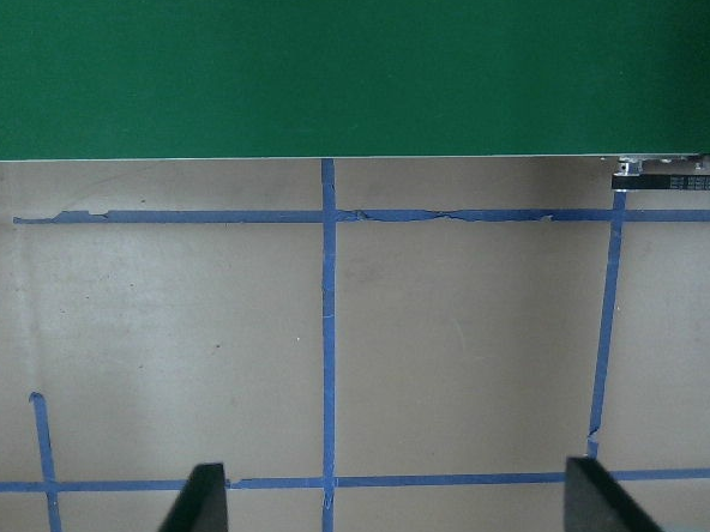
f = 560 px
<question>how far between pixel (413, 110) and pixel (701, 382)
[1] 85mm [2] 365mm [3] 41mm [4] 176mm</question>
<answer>[2] 365mm</answer>
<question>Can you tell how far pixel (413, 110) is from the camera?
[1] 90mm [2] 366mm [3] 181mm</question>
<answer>[2] 366mm</answer>
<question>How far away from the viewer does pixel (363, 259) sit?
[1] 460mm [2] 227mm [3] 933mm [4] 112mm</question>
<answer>[1] 460mm</answer>
